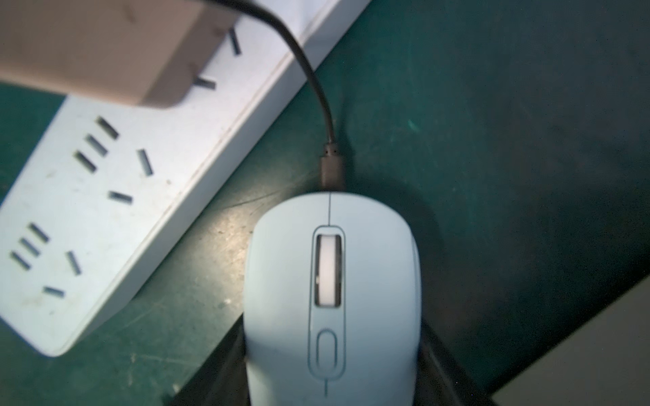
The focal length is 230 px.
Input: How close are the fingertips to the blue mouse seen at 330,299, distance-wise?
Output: Around 1.3 inches, I'd say.
